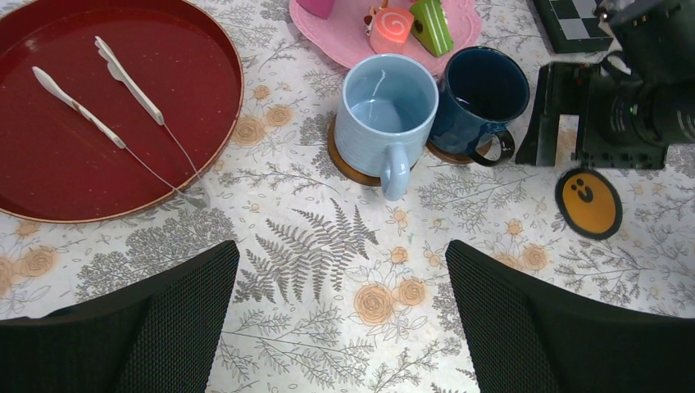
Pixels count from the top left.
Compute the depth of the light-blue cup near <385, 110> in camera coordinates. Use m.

0.411

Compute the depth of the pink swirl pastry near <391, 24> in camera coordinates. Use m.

0.432

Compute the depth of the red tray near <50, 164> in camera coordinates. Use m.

0.366

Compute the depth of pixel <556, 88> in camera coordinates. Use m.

0.334

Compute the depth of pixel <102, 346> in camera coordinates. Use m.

0.067

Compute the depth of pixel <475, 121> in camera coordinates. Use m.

0.337

